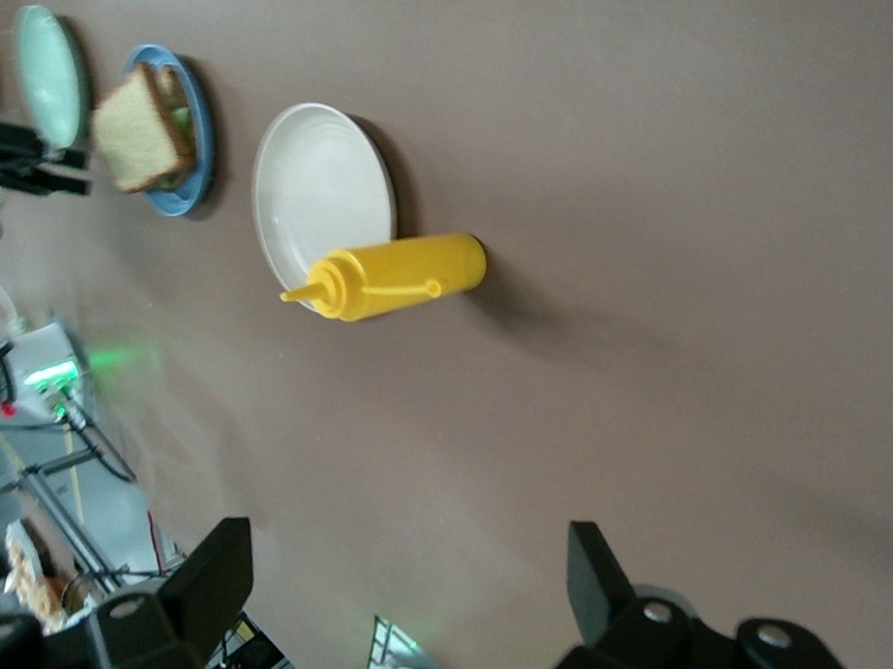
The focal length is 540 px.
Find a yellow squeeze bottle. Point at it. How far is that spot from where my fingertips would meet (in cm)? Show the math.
Where the fingertips would meet: pixel (414, 533), depth ≈ 16.4 cm
Yellow squeeze bottle: pixel (355, 285), depth ≈ 33.3 cm
Ahead = object depth - fingertip depth = 33.3 - 16.4 = 16.9 cm
Right of the fingertips ≈ -4.7 cm
Down from the fingertips ≈ -9.2 cm
Straight-line distance = √(ahead² + right² + down²) = √(16.9² + (-4.7)² + (-9.2)²) = 19.8 cm
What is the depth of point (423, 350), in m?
0.508
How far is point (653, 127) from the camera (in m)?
0.339
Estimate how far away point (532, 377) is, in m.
0.438
